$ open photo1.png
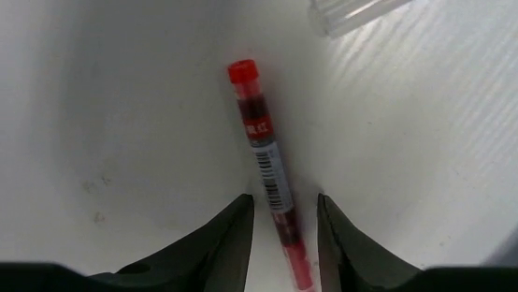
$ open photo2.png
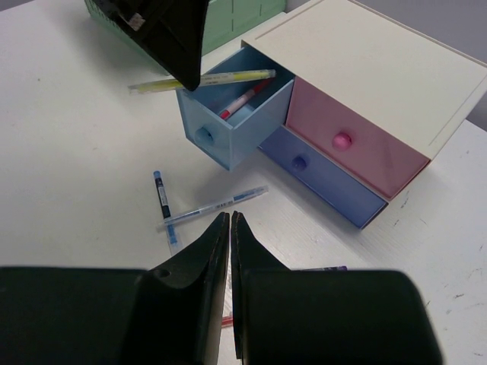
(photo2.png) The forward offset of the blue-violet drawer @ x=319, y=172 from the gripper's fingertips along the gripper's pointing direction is 17.2 centimeters.
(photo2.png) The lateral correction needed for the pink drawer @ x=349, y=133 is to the right.
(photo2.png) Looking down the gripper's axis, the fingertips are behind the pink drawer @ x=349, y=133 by 15.3 centimeters.
